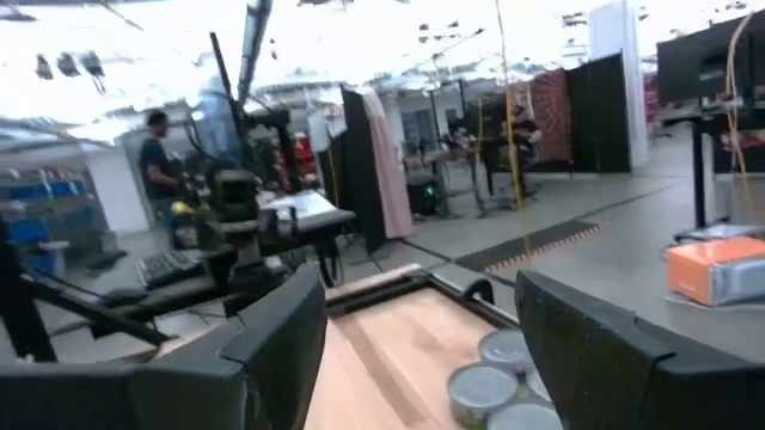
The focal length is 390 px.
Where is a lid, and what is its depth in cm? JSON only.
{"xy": [482, 386], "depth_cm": 47.0}
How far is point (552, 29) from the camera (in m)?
5.528
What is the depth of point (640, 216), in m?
3.804
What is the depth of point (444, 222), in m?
5.162
